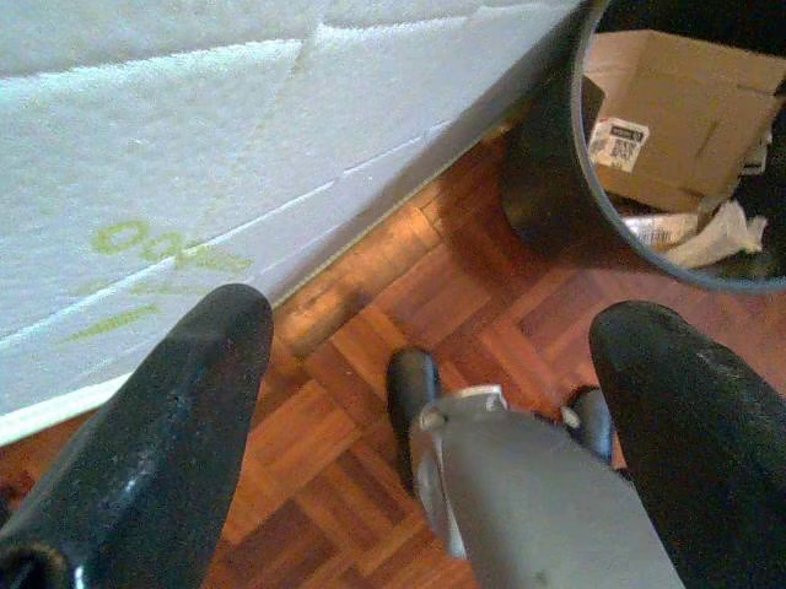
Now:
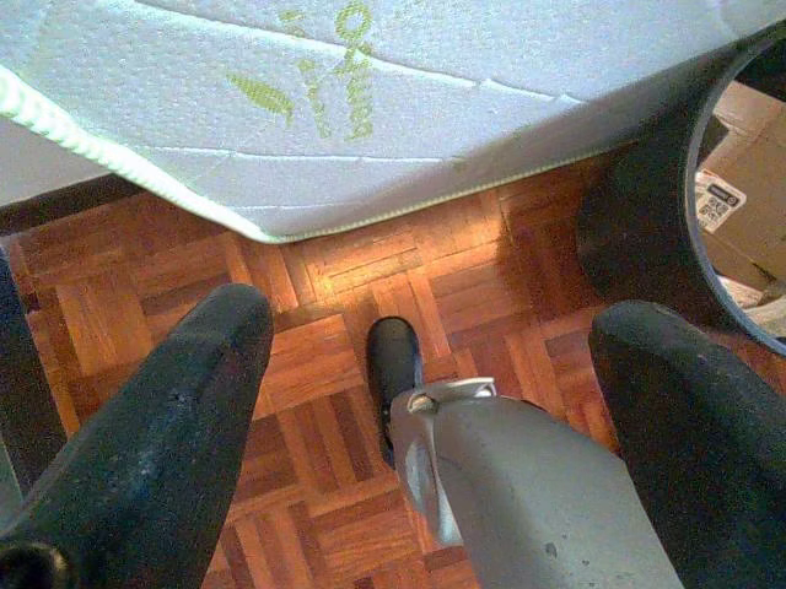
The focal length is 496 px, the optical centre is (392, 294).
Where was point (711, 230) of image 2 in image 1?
[628, 169]
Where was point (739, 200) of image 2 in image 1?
[643, 133]
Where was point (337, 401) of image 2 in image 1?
[344, 461]
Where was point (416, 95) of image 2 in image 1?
[277, 224]
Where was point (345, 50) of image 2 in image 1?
[171, 258]
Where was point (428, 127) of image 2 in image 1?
[308, 224]
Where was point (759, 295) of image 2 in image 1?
[694, 217]
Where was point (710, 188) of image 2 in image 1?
[612, 131]
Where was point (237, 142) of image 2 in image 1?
[116, 349]
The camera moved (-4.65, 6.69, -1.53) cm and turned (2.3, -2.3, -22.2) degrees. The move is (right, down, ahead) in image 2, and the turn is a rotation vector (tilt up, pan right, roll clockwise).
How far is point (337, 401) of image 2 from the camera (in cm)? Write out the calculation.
Match in image 1: (344, 461)
Lens distortion: small
With the camera's turn undone = (344, 461) rotated by (-2.3, 2.3, 22.2) degrees = (299, 455)
Shift in y = 455 - 401 = 54 px
Pixels from centre = 455 - 294 = 161 px
Depth = (focal length × move down - pixels from centre × move ahead) / shift = (496 × 6.69 - 161 × (-1.53)) / 54 = (3318.24 - (-246.33)) / 54 = 3564.57 / 54 = 66.0 cm
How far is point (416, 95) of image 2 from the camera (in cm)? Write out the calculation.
Match in image 1: (277, 224)
Lens distortion: small
With the camera's turn undone = (277, 224) rotated by (-2.3, 2.3, 22.2) degrees = (329, 210)
Shift in y = 210 - 95 = 115 px
Pixels from centre = 210 - 294 = -84 px
Depth = (focal length × move down - pixels from centre × move ahead) / shift = (496 × 6.69 - (-84) × (-1.53)) / 115 = (3318.24 - 128.52) / 115 = 3189.72 / 115 = 27.7 cm
